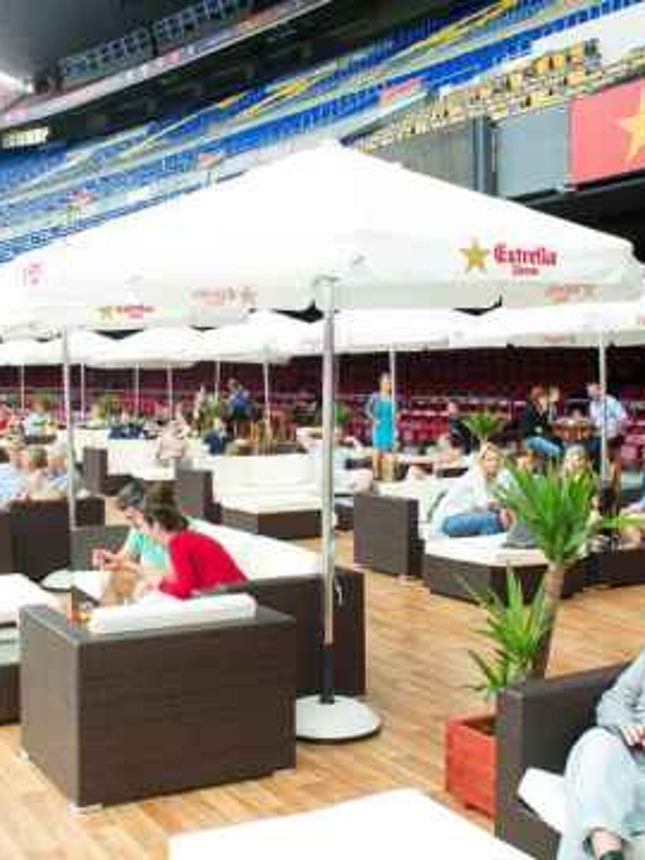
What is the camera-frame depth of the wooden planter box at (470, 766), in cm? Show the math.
Edges: (488, 714), (488, 818)
Real size parallel to the image plane ~ 37.1 cm
Apparent size = 818 - 714 = 104 px
Focal length ~ 1190 px
Distance from the camera = focal length * real size / apparent size = 1190 * 37.1 / 104 = 424.5 cm
